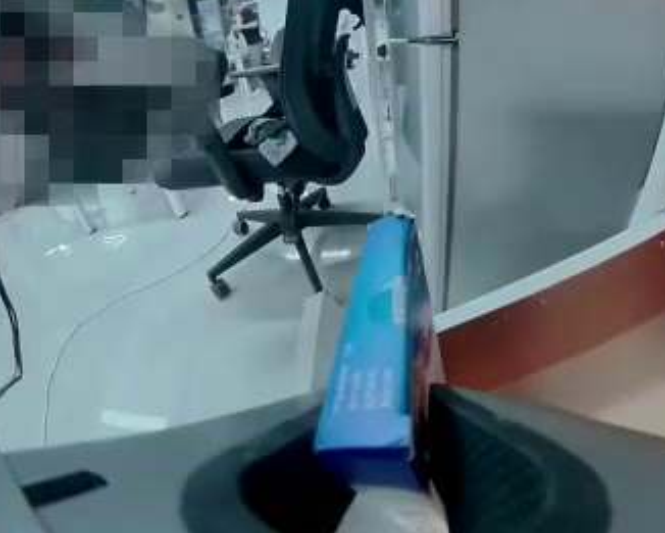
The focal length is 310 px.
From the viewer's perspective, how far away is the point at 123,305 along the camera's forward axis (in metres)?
1.128

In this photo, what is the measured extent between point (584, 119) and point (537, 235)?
0.874ft

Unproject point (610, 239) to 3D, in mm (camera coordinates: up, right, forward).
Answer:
(12, 152, 126)

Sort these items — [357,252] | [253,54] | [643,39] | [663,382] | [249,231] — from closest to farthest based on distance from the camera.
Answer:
1. [663,382]
2. [643,39]
3. [357,252]
4. [249,231]
5. [253,54]

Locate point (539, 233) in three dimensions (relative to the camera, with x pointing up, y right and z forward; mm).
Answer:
(66, 445, 565)

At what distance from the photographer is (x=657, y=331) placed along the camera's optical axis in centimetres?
14.5

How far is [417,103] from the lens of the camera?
1.514 ft

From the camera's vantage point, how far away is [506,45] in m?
0.344

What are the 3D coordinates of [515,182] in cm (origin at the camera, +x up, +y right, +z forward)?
(15.5, 33.7, 49.2)

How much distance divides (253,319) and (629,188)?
106.8cm

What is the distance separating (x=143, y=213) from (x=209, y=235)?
0.661 meters

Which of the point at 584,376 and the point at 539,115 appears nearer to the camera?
the point at 584,376

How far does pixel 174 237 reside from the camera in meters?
1.417

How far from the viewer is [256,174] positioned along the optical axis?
73.0 centimetres

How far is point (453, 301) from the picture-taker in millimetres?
702

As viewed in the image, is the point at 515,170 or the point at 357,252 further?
the point at 357,252

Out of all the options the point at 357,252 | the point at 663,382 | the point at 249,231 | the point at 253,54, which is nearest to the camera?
the point at 663,382

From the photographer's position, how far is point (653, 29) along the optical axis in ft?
0.852

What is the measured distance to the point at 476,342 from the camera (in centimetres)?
17.4

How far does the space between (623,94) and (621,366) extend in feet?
1.779

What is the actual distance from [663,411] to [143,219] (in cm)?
200.9

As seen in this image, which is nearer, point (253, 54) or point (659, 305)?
point (659, 305)

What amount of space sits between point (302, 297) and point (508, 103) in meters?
0.781
